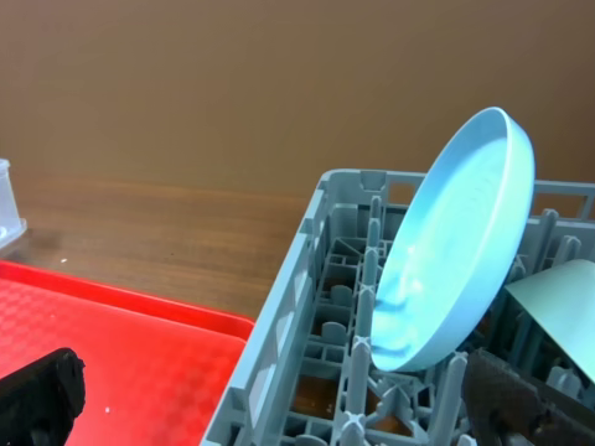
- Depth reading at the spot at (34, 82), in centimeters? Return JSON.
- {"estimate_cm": 67.6}
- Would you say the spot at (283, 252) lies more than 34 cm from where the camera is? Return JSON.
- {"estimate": true}
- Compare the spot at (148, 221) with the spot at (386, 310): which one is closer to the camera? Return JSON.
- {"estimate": "spot at (386, 310)"}
